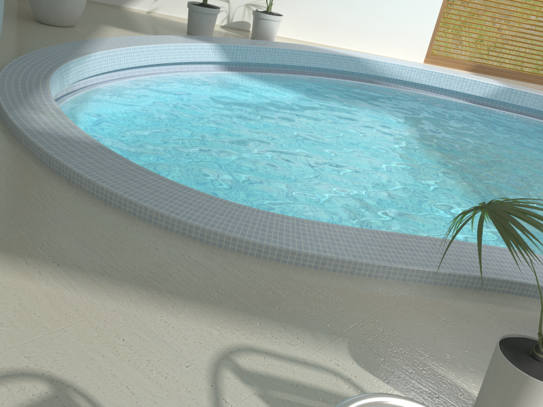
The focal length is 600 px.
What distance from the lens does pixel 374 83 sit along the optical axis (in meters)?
8.19

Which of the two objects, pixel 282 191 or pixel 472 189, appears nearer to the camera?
pixel 282 191

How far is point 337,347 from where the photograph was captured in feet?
7.50

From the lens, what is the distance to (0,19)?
4.08 meters

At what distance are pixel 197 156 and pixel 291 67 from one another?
362 centimetres

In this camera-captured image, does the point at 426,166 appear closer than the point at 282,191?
No

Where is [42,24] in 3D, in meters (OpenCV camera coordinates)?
(-2.43, -1.91, 6.21)

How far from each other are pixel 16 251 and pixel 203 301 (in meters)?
0.80

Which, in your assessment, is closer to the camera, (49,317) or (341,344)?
(49,317)

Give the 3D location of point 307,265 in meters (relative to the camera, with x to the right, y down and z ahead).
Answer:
(0.17, 0.29, 2.77)

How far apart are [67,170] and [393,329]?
1.79m

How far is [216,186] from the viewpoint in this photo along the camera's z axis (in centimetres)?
402

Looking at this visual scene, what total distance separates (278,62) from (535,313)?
522 centimetres

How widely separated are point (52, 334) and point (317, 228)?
1420 millimetres

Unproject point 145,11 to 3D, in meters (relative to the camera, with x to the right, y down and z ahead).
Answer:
(-1.74, -2.67, 8.13)

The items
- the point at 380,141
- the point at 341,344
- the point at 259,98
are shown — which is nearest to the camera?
the point at 341,344

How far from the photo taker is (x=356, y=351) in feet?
7.51

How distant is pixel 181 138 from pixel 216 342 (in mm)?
2792

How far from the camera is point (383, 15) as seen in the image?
27.8 ft

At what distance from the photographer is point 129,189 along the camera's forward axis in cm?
294

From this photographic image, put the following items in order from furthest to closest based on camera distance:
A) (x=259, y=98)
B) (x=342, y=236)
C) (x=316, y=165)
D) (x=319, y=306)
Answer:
(x=259, y=98)
(x=316, y=165)
(x=342, y=236)
(x=319, y=306)

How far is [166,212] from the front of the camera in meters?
2.80

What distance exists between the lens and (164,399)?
6.10ft
